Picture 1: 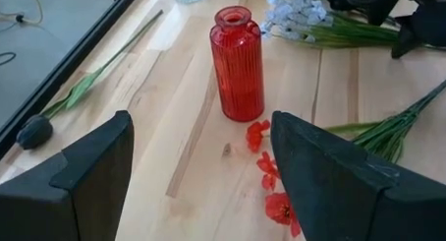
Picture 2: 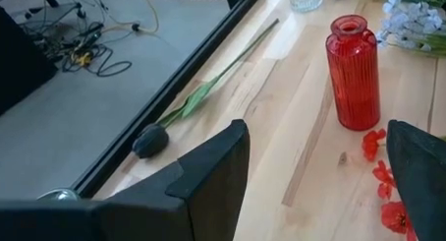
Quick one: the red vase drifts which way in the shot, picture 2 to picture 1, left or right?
Left.
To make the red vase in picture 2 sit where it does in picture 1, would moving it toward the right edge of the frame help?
No.
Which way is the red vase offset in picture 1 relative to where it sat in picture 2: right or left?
Left.
